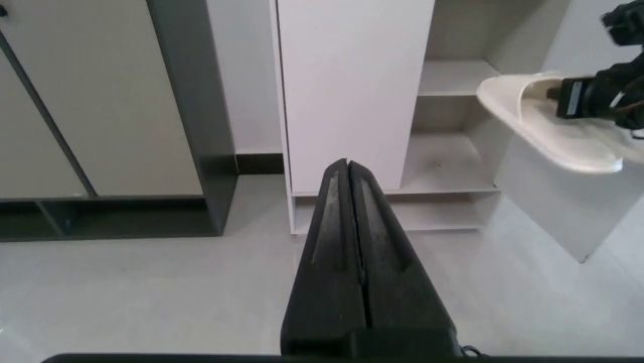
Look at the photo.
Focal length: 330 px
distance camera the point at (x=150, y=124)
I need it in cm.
62.0 centimeters
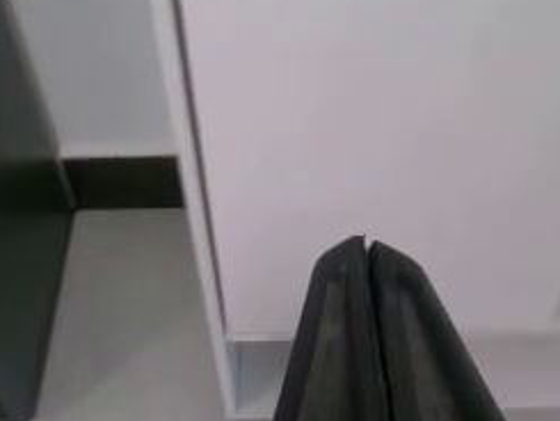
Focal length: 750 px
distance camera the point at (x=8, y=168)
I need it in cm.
64.6 centimeters
